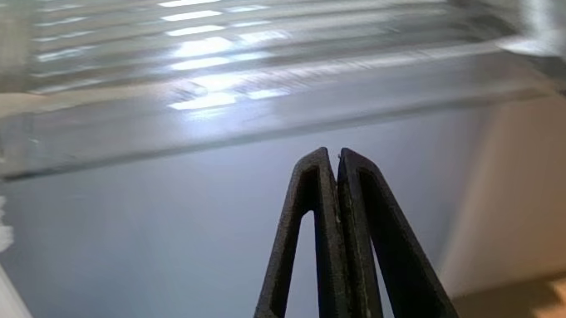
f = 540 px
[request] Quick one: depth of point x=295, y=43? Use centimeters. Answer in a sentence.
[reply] Point x=295, y=43 sits about 56.2 centimeters away.
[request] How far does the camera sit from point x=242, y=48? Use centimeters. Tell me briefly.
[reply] 55.2 centimeters or so.
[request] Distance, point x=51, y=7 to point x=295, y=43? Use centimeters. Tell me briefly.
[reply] 25.0 centimeters
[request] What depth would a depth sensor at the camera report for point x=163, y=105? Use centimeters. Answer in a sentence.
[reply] It's 52.7 centimeters away.
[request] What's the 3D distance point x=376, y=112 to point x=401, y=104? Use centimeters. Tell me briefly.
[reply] Looks like 3.0 centimeters.
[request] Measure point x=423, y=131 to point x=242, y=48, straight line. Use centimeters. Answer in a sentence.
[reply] They're about 23.8 centimeters apart.
